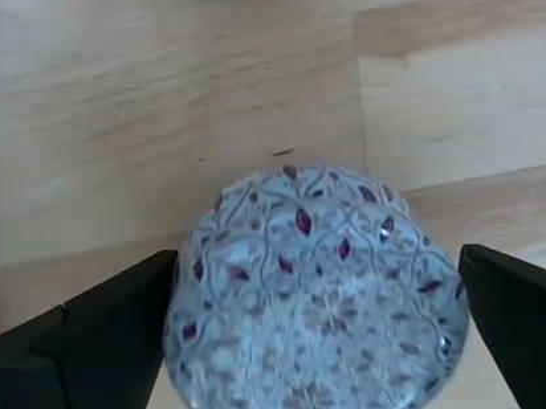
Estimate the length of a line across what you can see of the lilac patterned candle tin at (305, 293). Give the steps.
Real size ≈ 5.8 cm
Opposite edges: (174, 293), (464, 293)
Size in pixels = 464 − 174 = 290 px
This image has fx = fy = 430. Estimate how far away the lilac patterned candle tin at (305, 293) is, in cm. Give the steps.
Depth = focal length × real size / size in pixels = 430 × 5.8 / 290 = 8.6 cm
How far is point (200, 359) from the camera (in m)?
0.085
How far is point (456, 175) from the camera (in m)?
0.121
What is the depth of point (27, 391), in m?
0.053
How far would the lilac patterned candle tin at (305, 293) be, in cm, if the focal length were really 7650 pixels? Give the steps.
Depth = focal length × real size / size in pixels = 7650 × 5.8 / 290 = 153.0 cm
